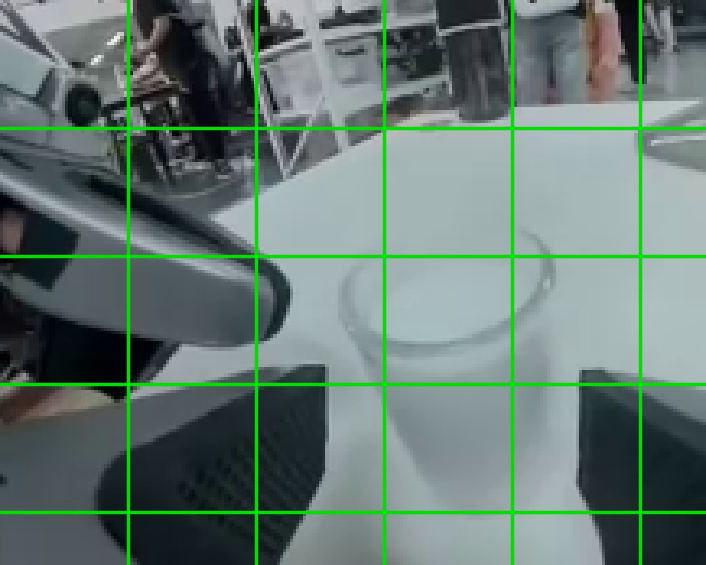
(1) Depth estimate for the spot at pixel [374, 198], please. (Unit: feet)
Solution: 1.3 ft
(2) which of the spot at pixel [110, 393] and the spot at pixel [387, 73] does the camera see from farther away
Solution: the spot at pixel [387, 73]
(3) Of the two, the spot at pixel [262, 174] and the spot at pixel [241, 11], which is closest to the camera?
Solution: the spot at pixel [241, 11]
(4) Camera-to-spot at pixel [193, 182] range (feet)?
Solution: 10.5 ft
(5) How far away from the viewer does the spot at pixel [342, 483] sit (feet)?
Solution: 0.5 ft
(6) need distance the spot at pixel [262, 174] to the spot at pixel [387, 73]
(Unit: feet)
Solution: 3.8 ft
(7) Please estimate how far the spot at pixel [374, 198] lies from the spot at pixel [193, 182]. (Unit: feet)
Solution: 10.4 ft
